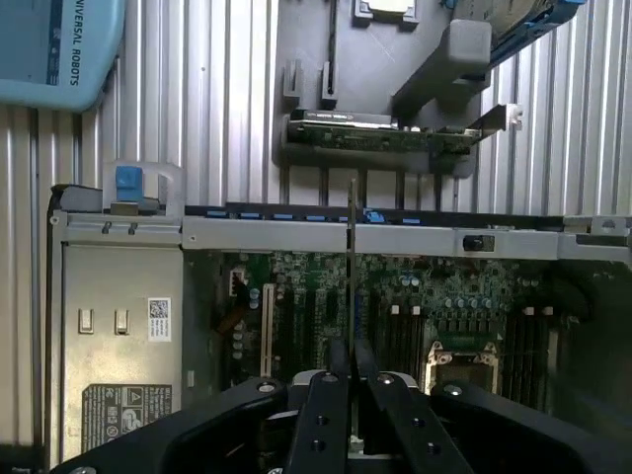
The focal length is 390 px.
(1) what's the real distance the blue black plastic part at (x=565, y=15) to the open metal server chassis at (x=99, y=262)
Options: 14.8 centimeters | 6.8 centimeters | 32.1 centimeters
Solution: 32.1 centimeters
